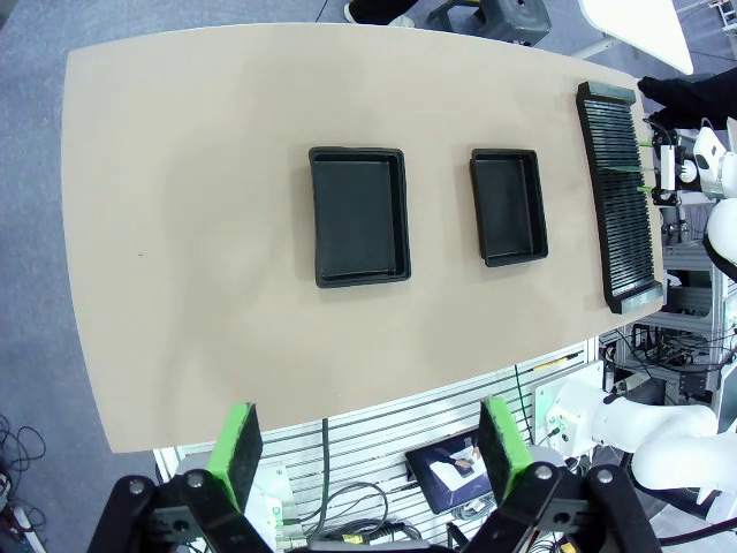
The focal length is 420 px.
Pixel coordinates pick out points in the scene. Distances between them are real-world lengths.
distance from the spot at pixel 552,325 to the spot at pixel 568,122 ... 0.404 m
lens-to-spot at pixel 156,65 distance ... 0.475 m
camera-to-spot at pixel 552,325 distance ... 0.727 m
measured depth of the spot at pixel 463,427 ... 0.840 m
